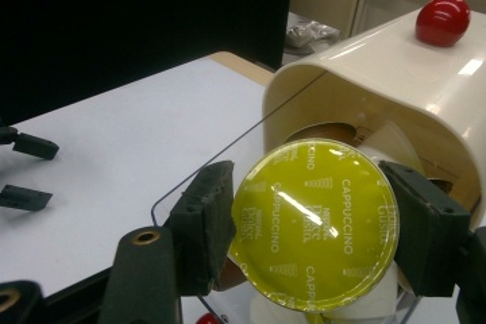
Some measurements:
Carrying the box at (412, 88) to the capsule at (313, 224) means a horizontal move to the left in the frame.
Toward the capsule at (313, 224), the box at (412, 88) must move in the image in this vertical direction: down.
